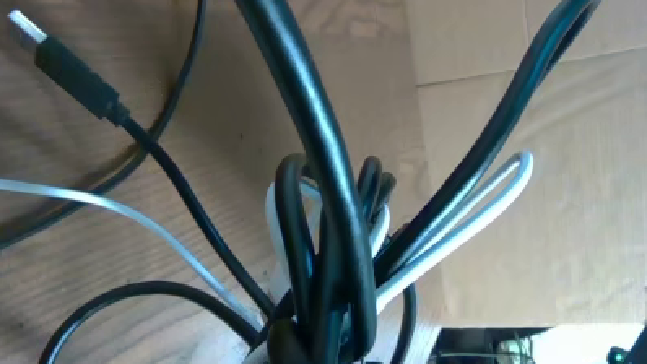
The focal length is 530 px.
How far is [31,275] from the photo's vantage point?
209 millimetres

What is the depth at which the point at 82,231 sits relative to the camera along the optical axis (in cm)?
23.4

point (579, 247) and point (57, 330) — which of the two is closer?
point (57, 330)

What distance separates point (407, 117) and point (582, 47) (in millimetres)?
258

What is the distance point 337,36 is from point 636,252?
0.551 metres

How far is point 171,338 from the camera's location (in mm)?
278

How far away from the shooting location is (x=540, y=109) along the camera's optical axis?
771 mm

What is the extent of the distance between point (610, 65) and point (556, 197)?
7.76 inches

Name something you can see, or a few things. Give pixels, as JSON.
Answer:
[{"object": "cords", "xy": [329, 242]}]

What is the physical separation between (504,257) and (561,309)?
119mm

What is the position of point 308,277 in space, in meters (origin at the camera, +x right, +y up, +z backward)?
(-0.003, -0.016, -0.091)

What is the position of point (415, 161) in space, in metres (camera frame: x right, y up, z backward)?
(0.137, 0.030, -0.790)

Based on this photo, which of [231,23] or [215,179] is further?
[231,23]

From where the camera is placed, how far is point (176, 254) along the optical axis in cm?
29.0

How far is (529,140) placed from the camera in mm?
785

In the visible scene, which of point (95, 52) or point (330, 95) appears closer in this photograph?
point (95, 52)

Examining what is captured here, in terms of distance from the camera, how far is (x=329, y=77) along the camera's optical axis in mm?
514

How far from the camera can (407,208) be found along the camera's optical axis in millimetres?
722
